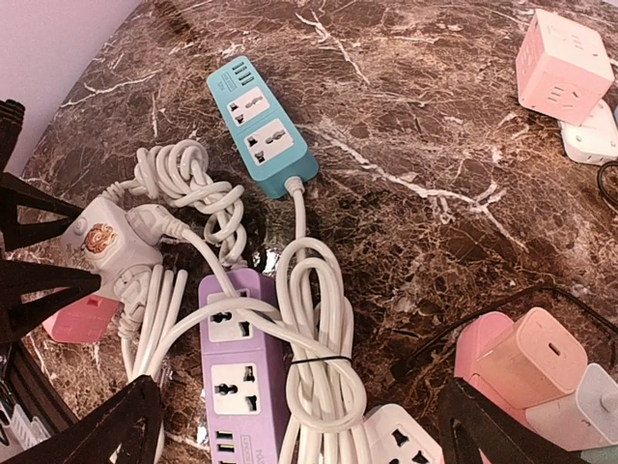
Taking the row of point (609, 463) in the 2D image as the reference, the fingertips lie above it.
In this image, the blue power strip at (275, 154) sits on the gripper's left.
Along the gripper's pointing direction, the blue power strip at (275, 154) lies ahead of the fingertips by 7.3 inches.
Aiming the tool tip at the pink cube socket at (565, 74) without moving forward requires 7.0 inches right and 4.6 inches up.
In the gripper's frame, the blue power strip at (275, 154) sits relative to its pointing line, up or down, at 1.4 inches up.
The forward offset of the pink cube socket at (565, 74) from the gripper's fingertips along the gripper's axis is 5.0 inches.
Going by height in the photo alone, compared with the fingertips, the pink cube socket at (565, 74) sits higher.
